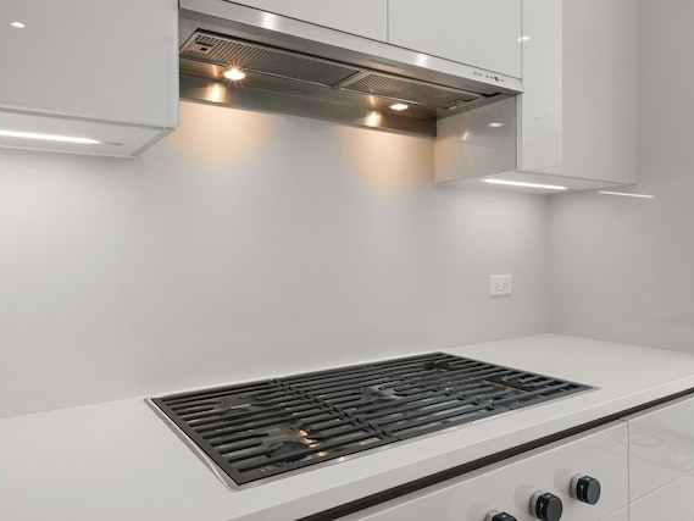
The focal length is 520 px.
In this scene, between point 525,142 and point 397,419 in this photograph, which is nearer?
point 397,419

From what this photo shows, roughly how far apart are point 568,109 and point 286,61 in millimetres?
945

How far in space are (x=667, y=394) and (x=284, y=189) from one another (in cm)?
117

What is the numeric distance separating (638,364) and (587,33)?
108 cm

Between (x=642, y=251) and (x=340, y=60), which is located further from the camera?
(x=642, y=251)

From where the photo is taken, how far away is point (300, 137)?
5.00ft

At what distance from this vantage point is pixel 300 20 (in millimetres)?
1104

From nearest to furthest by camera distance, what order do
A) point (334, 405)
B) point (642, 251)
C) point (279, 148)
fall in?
1. point (334, 405)
2. point (279, 148)
3. point (642, 251)

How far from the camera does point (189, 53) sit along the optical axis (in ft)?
3.89

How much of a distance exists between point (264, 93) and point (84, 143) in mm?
527

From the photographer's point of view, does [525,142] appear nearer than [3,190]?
No

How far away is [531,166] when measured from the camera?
1549mm

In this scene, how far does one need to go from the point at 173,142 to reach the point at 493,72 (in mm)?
876

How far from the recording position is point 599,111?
176 centimetres

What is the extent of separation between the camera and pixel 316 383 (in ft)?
4.55

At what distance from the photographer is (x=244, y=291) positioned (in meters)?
1.43

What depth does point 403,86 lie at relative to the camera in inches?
56.4

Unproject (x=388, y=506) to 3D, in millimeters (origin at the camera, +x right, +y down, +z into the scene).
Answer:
(67, 398, 842)

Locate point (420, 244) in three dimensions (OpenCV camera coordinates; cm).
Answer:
(25, -5, 179)

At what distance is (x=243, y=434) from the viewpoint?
1004mm

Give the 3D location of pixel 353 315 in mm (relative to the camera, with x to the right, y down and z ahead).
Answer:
(19, 172, 1637)

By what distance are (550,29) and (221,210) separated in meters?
1.13

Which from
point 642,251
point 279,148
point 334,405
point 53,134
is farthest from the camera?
point 642,251
